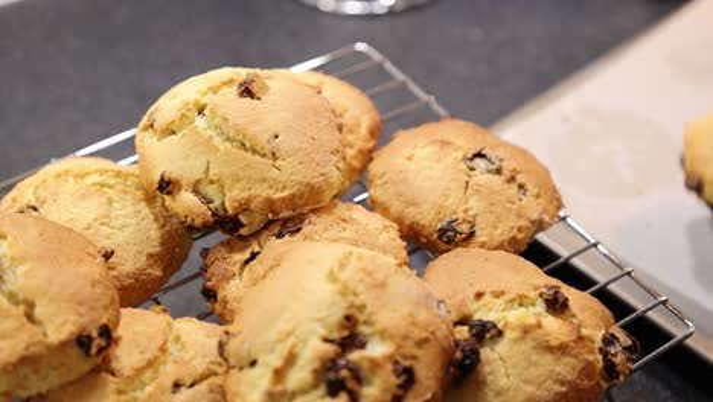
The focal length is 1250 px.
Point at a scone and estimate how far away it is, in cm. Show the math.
Pixel: (241, 149)
Endpoints: (136, 146), (343, 149)
Span in pixels = sqrt((343 - 136)**2 + (149 - 146)**2) = 207 px
Physical span ~ 6.9 cm
Distance from the camera = focal length * physical span / span in pixels = 1250 * 6.9 / 207 = 41.7 cm
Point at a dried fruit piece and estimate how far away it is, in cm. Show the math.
Pixel: (617, 354)
Endpoints: (616, 381), (617, 328)
Span in pixels = sqrt((617 - 616)**2 + (381 - 328)**2) = 53 px
Physical span ~ 1.7 cm
Distance from the camera = focal length * physical span / span in pixels = 1250 * 1.7 / 53 = 40.1 cm
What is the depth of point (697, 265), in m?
0.49
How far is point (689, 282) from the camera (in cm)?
48.7
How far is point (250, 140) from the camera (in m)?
0.42
